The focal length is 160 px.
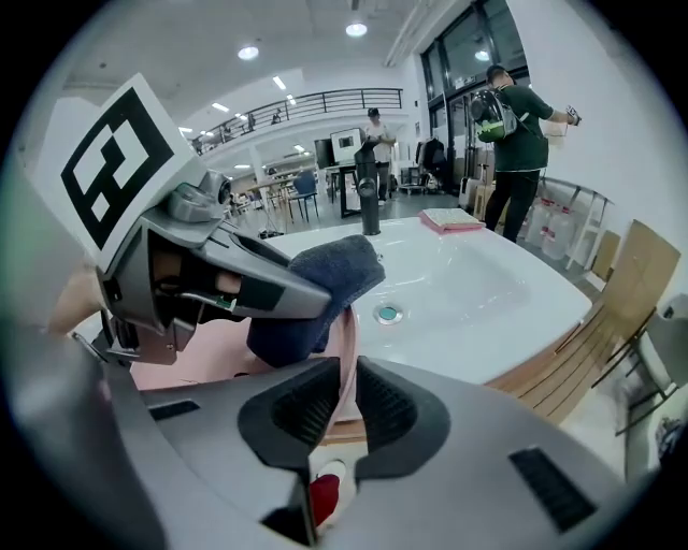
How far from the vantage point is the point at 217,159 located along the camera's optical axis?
3366 millimetres

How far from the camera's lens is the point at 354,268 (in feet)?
0.45

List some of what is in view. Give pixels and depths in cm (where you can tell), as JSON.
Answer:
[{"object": "sink", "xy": [472, 290]}, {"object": "cloth", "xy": [321, 278], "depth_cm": 12.8}, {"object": "drain", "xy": [387, 315]}, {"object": "plate", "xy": [346, 353]}]

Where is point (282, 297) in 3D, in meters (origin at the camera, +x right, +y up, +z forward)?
(-0.040, -0.012, 0.094)

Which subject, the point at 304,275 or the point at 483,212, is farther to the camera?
the point at 483,212

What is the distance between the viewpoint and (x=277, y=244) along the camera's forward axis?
0.39m

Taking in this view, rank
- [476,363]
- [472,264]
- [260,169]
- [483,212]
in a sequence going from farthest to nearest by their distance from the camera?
1. [260,169]
2. [483,212]
3. [472,264]
4. [476,363]

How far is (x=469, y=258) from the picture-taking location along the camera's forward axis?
27.2cm

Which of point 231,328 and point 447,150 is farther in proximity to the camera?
point 447,150

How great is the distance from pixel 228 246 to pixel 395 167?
17.603 ft

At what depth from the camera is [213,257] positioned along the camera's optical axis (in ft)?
0.22

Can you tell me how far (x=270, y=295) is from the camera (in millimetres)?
88

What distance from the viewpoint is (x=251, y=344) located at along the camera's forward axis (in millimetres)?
115

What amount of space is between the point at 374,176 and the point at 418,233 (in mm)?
162

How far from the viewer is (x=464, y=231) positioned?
1.098 feet

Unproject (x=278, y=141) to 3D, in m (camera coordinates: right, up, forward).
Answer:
(-1.917, 3.748, 3.480)

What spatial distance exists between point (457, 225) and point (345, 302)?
0.35 meters

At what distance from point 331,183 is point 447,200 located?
2.57 m
